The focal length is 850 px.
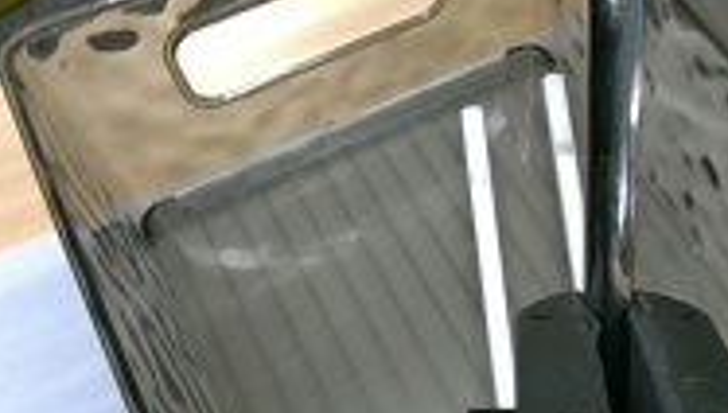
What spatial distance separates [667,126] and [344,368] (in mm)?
116

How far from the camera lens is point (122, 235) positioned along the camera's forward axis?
0.817 ft

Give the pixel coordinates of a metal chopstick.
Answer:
(609,72)

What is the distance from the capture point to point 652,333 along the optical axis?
0.09m

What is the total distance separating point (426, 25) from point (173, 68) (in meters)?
0.08

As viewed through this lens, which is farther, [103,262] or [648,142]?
[648,142]

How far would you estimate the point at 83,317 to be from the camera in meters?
0.28

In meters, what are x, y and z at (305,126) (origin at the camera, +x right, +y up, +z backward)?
(-0.017, 0.026, -0.293)

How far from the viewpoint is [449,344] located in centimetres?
24.4

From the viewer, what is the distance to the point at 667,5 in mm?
213

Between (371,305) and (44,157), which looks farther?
(371,305)

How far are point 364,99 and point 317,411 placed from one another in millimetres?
109

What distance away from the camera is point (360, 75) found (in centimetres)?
28.8

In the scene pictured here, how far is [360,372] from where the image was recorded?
0.801 feet

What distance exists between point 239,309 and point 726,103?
0.495 feet

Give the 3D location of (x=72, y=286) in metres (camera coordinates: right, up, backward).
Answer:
(-0.088, -0.026, -0.282)

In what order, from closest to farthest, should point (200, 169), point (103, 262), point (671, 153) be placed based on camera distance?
point (103, 262), point (671, 153), point (200, 169)

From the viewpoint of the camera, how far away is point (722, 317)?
0.23m
